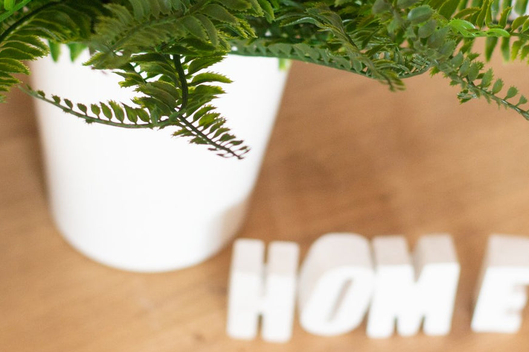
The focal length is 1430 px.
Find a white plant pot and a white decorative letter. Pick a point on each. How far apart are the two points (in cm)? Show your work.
White plant pot: pixel (151, 169), depth ≈ 75.2 cm
White decorative letter: pixel (262, 289), depth ≈ 79.5 cm
Offset in the image plane ≈ 9.3 cm
Depth offset = 79.5 − 75.2 = 4.3 cm
Total distance = √(offset in the image plane² + depth offset²) = √(9.3² + 4.3²) = 10.2 cm
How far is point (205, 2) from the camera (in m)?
0.615
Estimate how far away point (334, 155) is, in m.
0.902
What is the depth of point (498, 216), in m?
0.879
